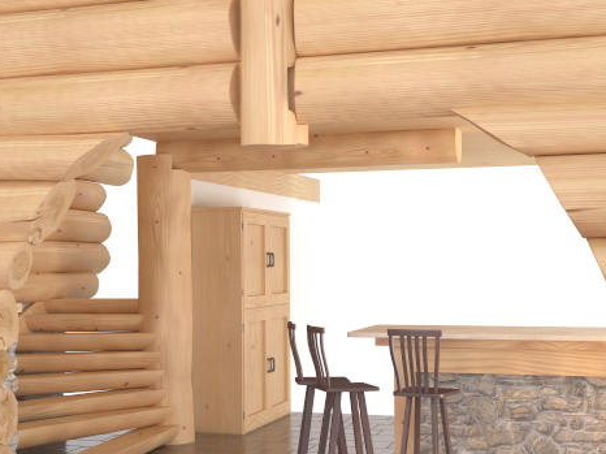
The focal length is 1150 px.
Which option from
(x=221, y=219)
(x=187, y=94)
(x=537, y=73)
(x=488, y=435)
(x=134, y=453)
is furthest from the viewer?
(x=221, y=219)

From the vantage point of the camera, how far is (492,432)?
9.01 metres

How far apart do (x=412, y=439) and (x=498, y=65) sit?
3212mm

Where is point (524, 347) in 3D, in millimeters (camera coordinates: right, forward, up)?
(1662, 8877, -916)

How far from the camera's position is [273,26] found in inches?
303

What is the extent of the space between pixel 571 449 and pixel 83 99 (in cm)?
448

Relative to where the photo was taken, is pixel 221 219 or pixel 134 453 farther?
pixel 221 219

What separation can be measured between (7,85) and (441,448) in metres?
4.34

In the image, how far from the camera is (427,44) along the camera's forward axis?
25.0 ft

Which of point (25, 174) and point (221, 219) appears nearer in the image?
point (25, 174)

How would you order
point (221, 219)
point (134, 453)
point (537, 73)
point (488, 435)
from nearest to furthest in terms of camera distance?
point (537, 73)
point (488, 435)
point (134, 453)
point (221, 219)

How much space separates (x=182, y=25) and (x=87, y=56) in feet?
2.51

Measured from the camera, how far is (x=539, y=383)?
897cm

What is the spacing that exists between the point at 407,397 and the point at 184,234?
3.80 m

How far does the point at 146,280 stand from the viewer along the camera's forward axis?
11.5 m

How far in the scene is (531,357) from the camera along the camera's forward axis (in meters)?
8.91

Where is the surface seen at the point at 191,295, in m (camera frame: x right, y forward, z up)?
(-1.14, 11.72, -0.70)

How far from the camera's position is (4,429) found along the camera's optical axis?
8.34 metres

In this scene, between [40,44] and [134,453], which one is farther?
[134,453]

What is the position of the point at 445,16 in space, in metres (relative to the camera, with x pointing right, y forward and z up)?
(0.89, 7.49, 1.33)

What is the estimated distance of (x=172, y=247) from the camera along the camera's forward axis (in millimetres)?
11486

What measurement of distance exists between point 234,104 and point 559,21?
84.8 inches

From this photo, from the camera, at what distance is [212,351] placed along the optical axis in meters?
12.2
